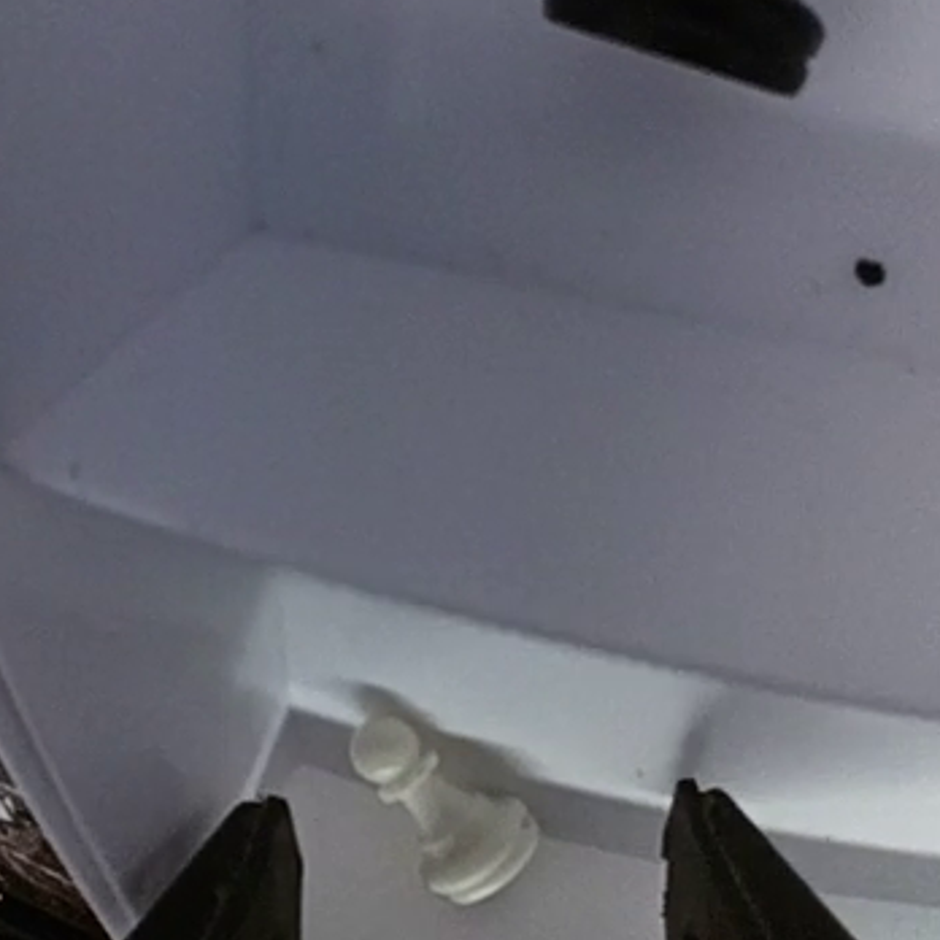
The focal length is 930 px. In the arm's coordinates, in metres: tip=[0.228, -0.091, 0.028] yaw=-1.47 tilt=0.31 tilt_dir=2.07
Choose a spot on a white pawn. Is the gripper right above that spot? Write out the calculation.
White pawn: pixel (474, 838)
Spot straight below the gripper: (507, 764)
Error right in the image: about -0.002 m
Error up in the image: about -0.007 m
Image right, in the arm's axes = (cos(yaw), sin(yaw)) = (cos(-1.47), sin(-1.47)) = (0.101, -0.995)
Image up, in the arm's axes = (-sin(yaw), cos(yaw)) = (0.995, 0.101)
Move = error right * image right + error up * image up = -0.002 * (0.101, -0.995) + (-0.007) * (0.995, 0.101) = (-0.007, 0.001) m
New position = tip + move = (0.228, -0.091) + (-0.007, 0.001) = (0.221, -0.090) m
Length of the move = sqrt((-0.007)^2 + 0.001^2) = 0.007 m
Lined up (within 0.02 m)? 0.007 < 0.02, so yes
